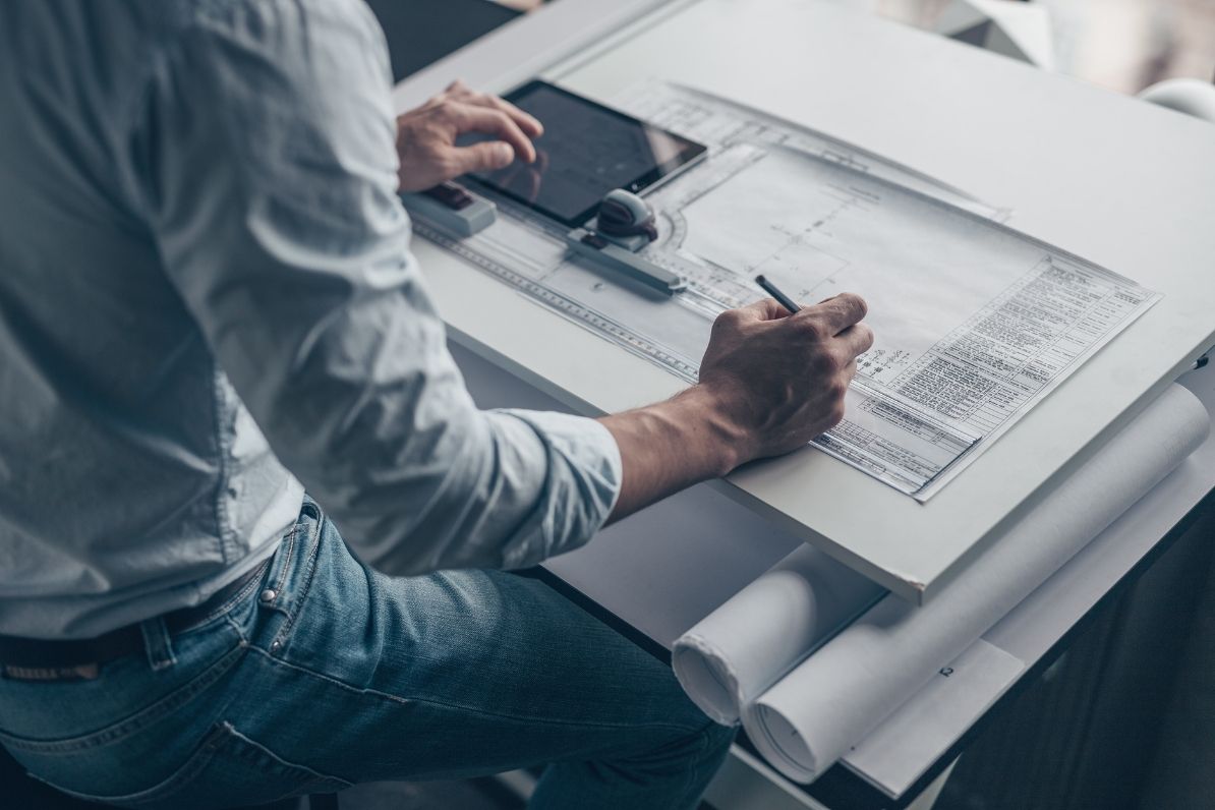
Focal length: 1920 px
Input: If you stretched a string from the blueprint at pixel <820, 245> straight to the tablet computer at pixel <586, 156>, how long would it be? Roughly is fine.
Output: 0.3 m
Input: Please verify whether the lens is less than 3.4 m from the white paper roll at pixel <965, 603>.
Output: Yes
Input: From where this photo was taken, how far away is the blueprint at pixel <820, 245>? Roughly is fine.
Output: 1.7 m
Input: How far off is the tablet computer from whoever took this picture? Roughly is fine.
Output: 1.9 m
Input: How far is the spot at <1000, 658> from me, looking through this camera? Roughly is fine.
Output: 1.5 m
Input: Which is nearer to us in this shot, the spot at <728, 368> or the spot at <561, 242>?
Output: The spot at <728, 368>
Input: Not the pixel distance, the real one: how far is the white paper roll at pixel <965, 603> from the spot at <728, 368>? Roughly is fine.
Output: 0.3 m
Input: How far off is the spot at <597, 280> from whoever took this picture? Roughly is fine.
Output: 1.8 m
